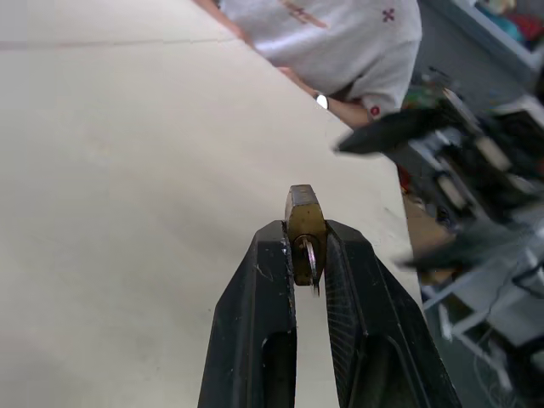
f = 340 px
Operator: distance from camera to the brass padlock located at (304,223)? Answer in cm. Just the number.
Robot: 9.3
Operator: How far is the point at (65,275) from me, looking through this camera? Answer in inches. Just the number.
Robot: 5.1
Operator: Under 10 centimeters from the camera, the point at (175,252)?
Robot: no
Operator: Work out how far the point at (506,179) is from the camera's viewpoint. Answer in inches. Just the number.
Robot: 6.3
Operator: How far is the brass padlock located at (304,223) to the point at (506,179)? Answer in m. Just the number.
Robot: 0.126
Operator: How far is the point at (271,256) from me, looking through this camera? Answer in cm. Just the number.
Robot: 7.5
